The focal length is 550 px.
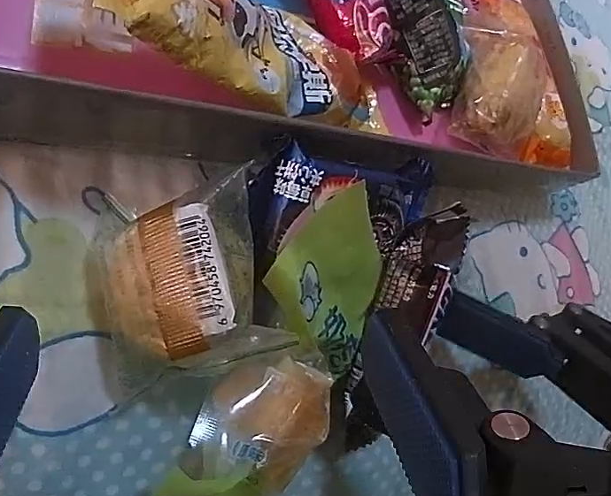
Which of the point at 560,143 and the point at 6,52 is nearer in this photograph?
the point at 6,52

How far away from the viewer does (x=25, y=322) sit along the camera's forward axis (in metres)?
0.100

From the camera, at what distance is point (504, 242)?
10.12 inches

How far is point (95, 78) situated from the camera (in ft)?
0.449

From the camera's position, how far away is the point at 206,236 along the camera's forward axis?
0.398ft

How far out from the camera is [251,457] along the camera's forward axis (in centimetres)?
13.0

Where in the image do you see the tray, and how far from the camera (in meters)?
(127, 119), 0.124 meters

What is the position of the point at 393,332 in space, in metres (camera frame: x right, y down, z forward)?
(0.018, 0.018, 0.111)

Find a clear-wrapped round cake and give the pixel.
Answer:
[172, 284]

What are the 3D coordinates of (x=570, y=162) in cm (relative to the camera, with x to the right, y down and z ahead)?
(15.3, -4.3, 28.4)

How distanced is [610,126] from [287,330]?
1.152 feet

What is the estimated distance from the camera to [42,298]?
126 mm

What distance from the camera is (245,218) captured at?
5.30 inches

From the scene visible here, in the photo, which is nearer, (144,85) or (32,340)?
(32,340)

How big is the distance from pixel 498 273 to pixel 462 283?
1.12 inches

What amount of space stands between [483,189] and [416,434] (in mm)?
181

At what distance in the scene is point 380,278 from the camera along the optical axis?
0.168 metres

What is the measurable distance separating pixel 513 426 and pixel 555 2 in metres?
0.386

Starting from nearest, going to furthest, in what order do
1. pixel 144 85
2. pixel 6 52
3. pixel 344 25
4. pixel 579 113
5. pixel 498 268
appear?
pixel 6 52 < pixel 144 85 < pixel 344 25 < pixel 498 268 < pixel 579 113

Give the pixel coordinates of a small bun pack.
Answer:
[269,416]
